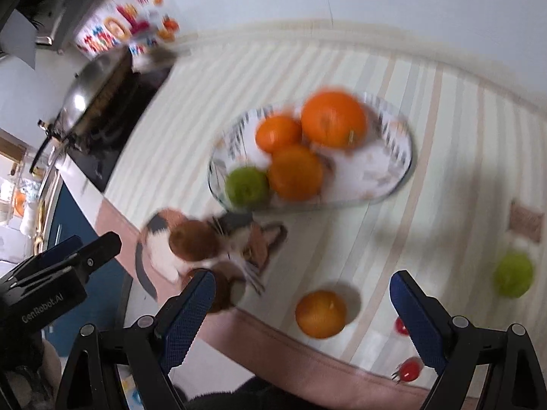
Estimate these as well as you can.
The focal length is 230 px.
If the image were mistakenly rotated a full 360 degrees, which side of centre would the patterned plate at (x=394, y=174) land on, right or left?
right
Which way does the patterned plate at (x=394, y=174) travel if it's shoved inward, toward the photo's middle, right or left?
left
